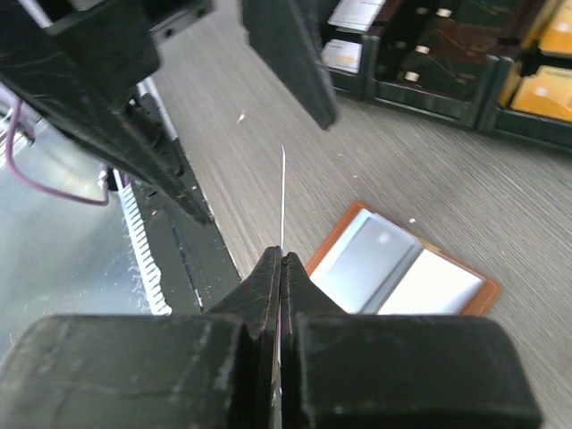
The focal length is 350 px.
Check: the spot at column 265, row 114 nearer than 200mm to camera? Yes or no? -> no
Which is the far one, the spot at column 139, row 210 or the spot at column 445, row 78? -> spot at column 139, row 210
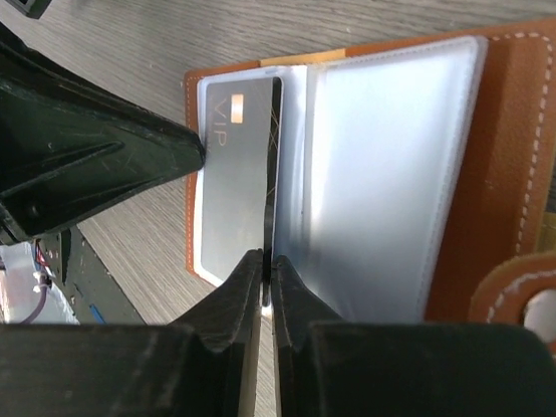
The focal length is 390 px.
Check: the spot at column 548, row 292 nearer than 90mm to camera? Yes or no? -> yes
Which is the far one, the spot at column 300, row 122 or the spot at column 436, row 271? -> spot at column 300, row 122
